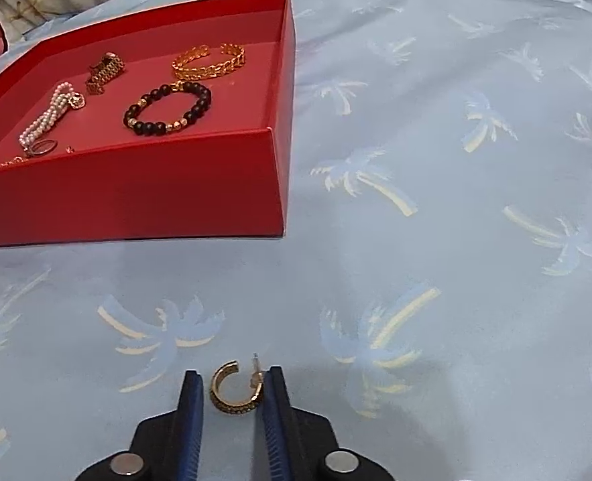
Operator: how far away is the point at 555,97 from the camera in this shot
Give it in centimetres.
Robot: 24.7 centimeters.
Operator: Is the distance from the camera to the red box at 97,206 greater than the distance to the point at 211,454? Return a boolean.
Robot: True
Operator: Looking at this photo, would you say the point at 5,455 is nearer to the camera than the point at 541,315? Return a boolean.
Robot: True
Operator: Along the viewing direction, how far away is the point at 235,392 in centimetres?
Robot: 12.5 centimeters.
Operator: Give the depth of the point at 72,106 relative to the camera. Give it in centimetres.
Robot: 29.2 centimeters.
